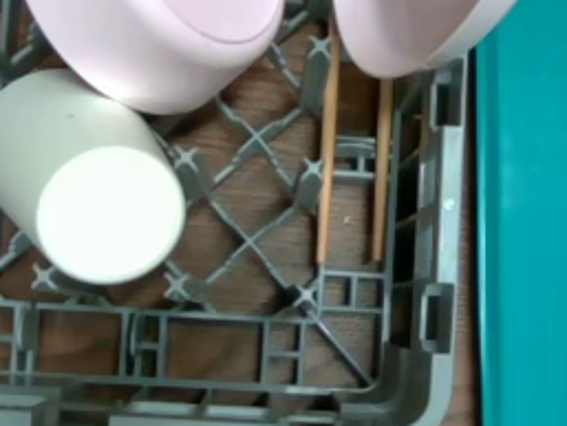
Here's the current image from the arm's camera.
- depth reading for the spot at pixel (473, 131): 40.6 cm
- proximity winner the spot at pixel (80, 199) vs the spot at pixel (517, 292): the spot at pixel (80, 199)
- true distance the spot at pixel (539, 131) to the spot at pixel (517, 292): 9.3 cm
